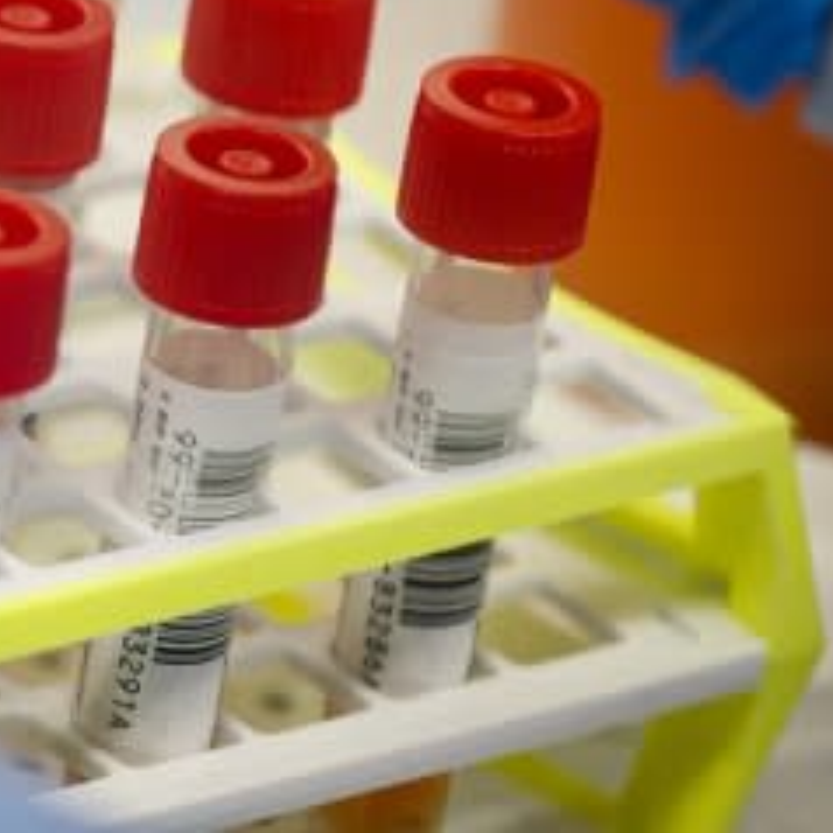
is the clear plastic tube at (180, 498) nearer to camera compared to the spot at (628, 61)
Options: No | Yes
Yes
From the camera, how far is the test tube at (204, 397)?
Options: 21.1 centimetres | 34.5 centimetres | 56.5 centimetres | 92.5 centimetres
56.5 centimetres
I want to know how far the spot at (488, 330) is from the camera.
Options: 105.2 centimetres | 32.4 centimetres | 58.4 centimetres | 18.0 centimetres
58.4 centimetres
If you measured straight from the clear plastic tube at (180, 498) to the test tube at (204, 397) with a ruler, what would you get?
1.0 centimetres
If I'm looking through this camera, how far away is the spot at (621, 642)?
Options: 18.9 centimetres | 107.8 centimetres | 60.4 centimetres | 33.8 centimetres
60.4 centimetres
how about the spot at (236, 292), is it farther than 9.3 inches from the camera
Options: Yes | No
Yes
